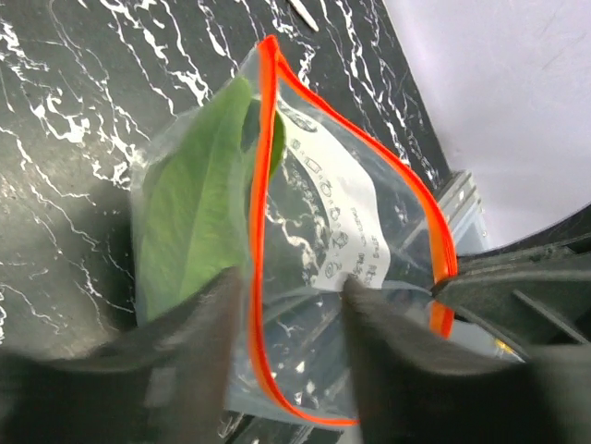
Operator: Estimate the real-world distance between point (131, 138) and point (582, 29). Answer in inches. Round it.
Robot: 23
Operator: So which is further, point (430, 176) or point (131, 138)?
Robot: point (430, 176)
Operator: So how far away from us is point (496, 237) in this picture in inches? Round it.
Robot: 31
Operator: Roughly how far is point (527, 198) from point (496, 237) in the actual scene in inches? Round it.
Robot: 4
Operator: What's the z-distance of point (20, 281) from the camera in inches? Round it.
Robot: 12
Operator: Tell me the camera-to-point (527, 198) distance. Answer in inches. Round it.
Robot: 28
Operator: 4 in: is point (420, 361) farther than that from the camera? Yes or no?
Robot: no
